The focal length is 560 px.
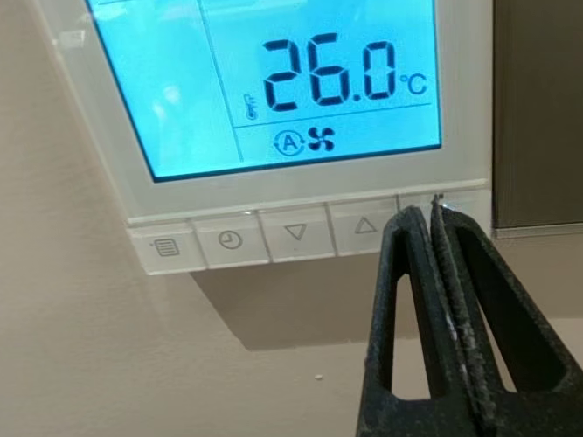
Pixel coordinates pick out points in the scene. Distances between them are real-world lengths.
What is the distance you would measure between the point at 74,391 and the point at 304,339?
8.4 centimetres

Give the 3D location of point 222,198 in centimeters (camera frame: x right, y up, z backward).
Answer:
(-1.5, 0.4, -13.1)

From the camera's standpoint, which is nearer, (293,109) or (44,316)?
(293,109)

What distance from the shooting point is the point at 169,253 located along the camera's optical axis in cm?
14.0

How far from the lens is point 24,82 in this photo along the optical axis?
140 millimetres

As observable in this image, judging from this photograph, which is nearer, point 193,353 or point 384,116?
point 384,116

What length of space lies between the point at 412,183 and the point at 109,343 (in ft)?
0.369

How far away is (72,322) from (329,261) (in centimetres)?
8.3

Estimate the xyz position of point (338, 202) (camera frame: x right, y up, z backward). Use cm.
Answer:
(1.1, 0.4, -12.8)

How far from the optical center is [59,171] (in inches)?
5.97

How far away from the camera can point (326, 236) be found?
0.436 feet

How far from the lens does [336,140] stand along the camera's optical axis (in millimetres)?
122

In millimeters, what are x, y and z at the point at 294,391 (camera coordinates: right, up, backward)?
(1, -58, -186)

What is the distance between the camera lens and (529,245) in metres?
0.148

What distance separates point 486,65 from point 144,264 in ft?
0.298

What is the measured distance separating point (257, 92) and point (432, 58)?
0.118ft

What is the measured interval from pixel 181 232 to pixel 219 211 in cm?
1.1

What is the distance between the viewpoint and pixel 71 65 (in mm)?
119

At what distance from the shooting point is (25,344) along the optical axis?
0.611 ft

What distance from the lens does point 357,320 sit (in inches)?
6.58

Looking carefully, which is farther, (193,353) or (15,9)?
(193,353)
